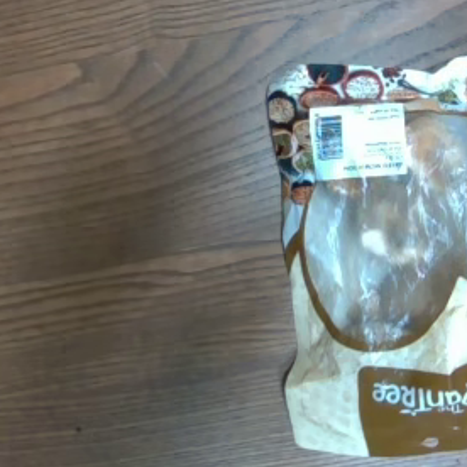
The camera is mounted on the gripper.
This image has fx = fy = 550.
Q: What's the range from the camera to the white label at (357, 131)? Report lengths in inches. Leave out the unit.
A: 11.3
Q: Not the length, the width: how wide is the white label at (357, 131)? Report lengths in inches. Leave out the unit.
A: 1.9
